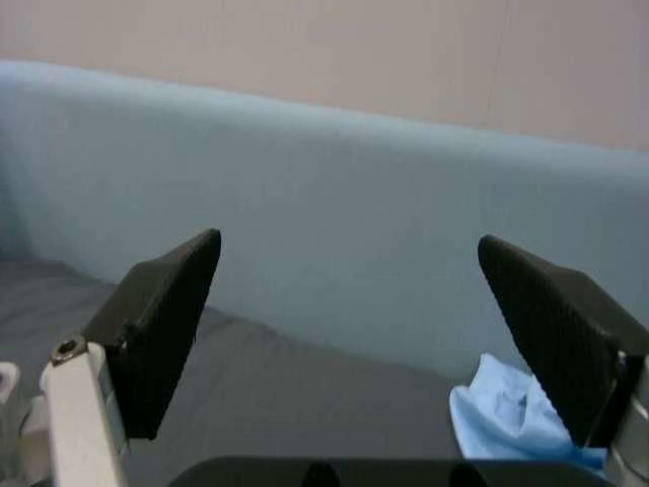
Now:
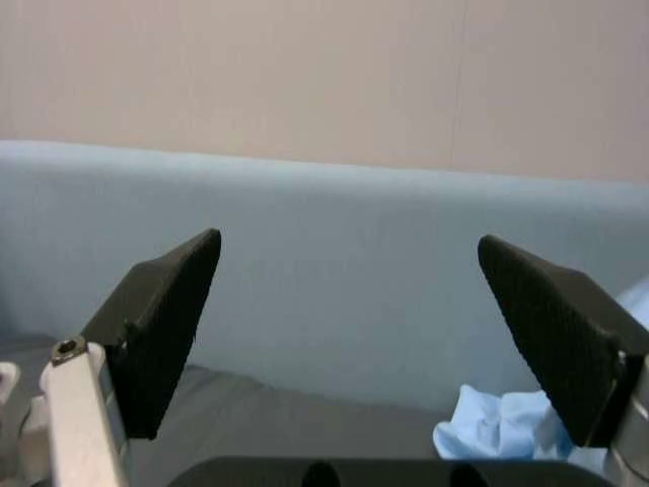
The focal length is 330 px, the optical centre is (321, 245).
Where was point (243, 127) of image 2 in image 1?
[264, 62]
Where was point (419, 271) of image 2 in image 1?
[445, 231]
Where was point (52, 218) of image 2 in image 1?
[62, 147]
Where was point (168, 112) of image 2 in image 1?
[184, 40]
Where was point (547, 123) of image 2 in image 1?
[600, 79]
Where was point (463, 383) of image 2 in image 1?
[484, 351]
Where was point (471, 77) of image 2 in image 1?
[518, 21]
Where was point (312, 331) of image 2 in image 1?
[328, 284]
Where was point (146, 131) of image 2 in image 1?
[160, 60]
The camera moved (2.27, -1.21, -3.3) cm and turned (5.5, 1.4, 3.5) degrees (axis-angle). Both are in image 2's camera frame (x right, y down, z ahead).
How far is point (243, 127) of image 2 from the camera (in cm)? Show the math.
In image 1: (264, 62)
Lens distortion: small, but non-square pixels can throw off triangulation
Depth ≈ 73.3 cm
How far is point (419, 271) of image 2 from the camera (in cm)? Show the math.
In image 1: (445, 231)
Lens distortion: small
Without the rotation = (445, 231) rotated by (-5.5, -1.4, -3.5) degrees = (436, 255)
Disparity in x = 436 − 419 = 17 px
Pixels from centre = 436 − 321 = 115 px
Depth = (focal length × move right − pixels from centre × move ahead) / disparity = (330 × 2.27 − 115 × (-3.3)) / 17 = (749.1 − (-379.5)) / 17 = 1128.6 / 17 = 66.4 cm
